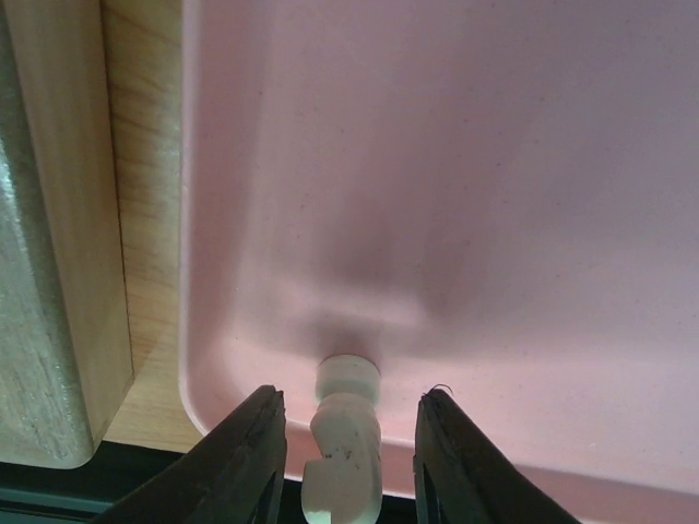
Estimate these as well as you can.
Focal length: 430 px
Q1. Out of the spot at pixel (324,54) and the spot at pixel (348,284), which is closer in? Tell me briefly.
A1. The spot at pixel (324,54) is nearer.

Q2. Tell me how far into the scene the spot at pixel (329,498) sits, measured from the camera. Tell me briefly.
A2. About 0.083 metres from the camera.

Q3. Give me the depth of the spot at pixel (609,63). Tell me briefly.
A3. Estimated at 0.067 metres.

